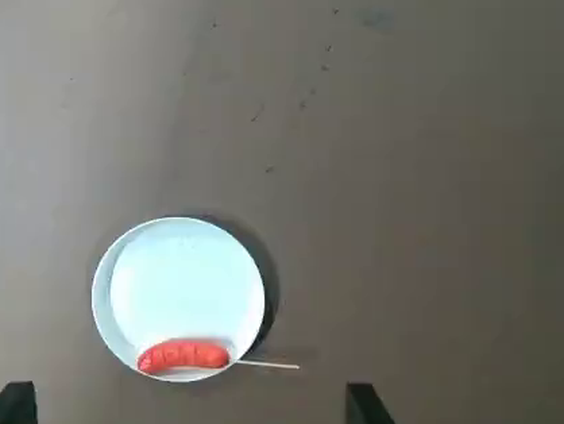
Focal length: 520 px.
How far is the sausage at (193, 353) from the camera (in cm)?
56.2
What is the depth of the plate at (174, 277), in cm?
55.6
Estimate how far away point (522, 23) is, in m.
0.519
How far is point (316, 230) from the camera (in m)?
0.558
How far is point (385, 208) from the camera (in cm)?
55.2
